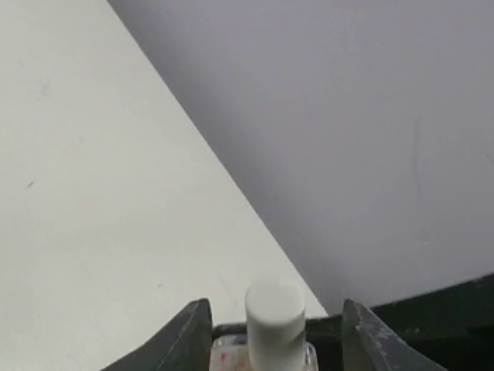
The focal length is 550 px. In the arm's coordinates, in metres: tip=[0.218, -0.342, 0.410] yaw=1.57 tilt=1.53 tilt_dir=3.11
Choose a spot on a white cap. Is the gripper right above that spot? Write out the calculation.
White cap: at (274, 302)
Where the gripper would land: (276, 312)
Offset right in the image ~ -0.005 m
Offset up in the image ~ -0.002 m
Image right, in the arm's axes = (cos(yaw), sin(yaw)) = (cos(1.57), sin(1.57)) = (0.001, 1.000)
Image up, in the arm's axes = (-sin(yaw), cos(yaw)) = (-1.000, 0.001)
Move = offset right * image right + offset up * image up = -0.005 * (0.001, 1.000) + (-0.002) * (-1.000, 0.001) = (0.002, -0.005) m
Target = tip + move = (0.218, -0.342) + (0.002, -0.005) = (0.220, -0.347) m
Length of the move = sqrt(0.002**2 + (-0.005)**2) = 0.005 m
Lined up (within 0.02 m)? 0.005 < 0.02, so yes
